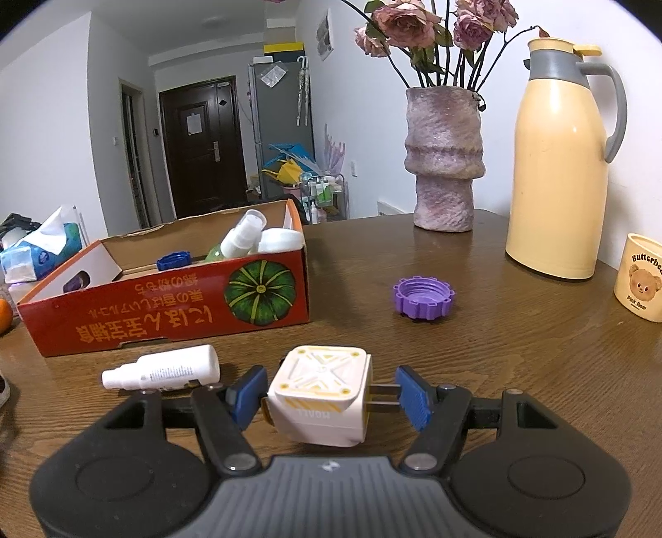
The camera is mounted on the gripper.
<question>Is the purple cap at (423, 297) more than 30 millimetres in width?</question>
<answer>yes</answer>
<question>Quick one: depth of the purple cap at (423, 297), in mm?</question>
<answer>267 millimetres</answer>
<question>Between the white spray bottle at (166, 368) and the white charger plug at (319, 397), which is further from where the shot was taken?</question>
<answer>the white spray bottle</answer>
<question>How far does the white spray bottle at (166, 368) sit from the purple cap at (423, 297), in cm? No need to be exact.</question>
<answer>22 centimetres</answer>
